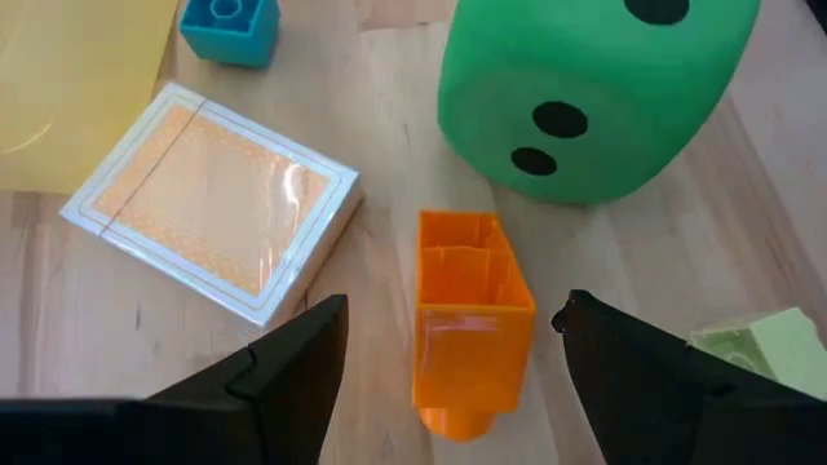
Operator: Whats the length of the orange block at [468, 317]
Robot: roughly 7.5 centimeters
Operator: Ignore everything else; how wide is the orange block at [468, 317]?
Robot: roughly 3.1 centimeters
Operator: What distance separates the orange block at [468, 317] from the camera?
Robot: roughly 10.8 centimeters
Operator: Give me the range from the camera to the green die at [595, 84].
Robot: roughly 11.1 centimeters
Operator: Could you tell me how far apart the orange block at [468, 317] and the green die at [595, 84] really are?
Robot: roughly 7.0 centimeters
